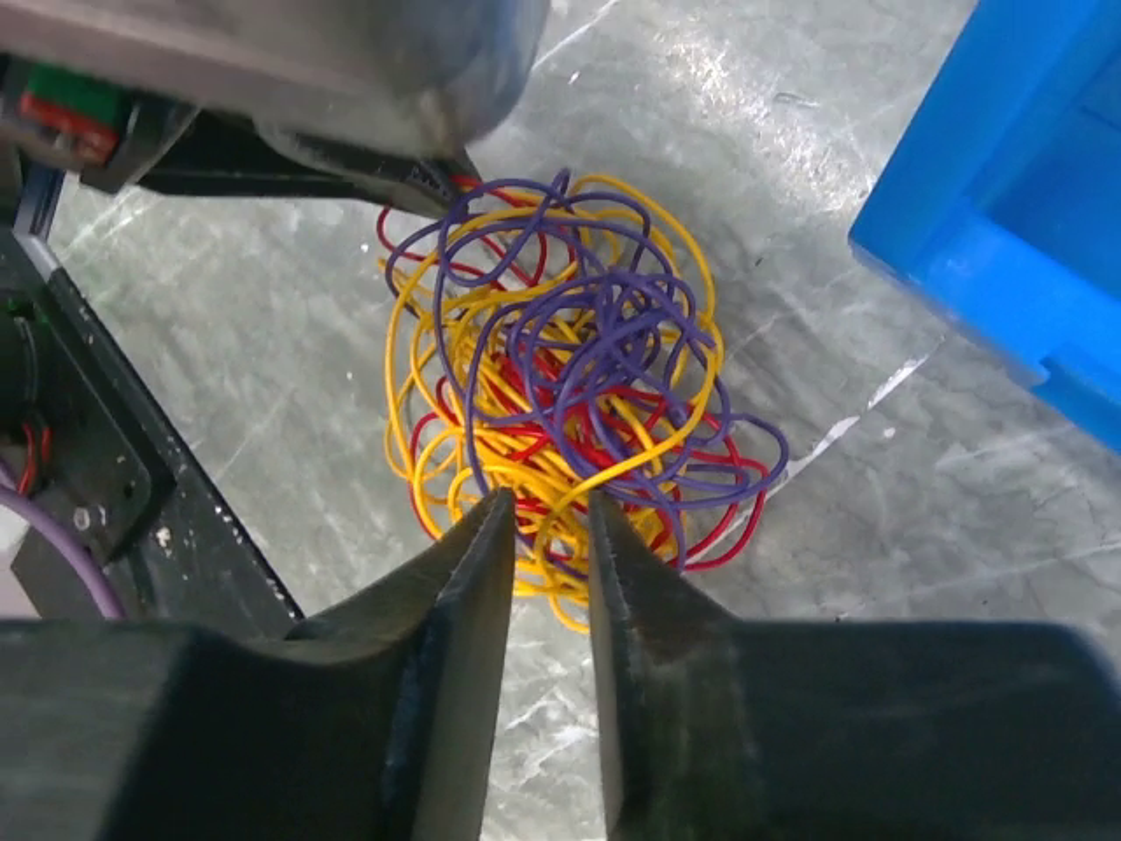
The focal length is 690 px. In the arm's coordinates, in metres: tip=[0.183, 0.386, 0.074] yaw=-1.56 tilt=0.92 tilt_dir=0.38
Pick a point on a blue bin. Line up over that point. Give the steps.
Blue bin: at (1018, 106)
Where the gripper would land: (583, 491)
Offset right in the picture: about 0.083 m
Offset up in the picture: about 0.060 m
Picture right, in the arm's axes = (cos(yaw), sin(yaw)) = (cos(-1.56), sin(-1.56)) = (0.011, -1.000)
Picture up, in the arm's axes = (-sin(yaw), cos(yaw)) = (1.000, 0.011)
Move = offset right * picture right + offset up * picture up = 0.083 * (0.011, -1.000) + 0.060 * (1.000, 0.011) = (0.061, -0.082) m
Goal = tip + move = (0.183, 0.386) + (0.061, -0.082) = (0.244, 0.304) m
Length of the move = sqrt(0.061^2 + (-0.082)^2) = 0.102 m
Lined up to begin with (within 0.02 m)? 0.102 >= 0.02, so no
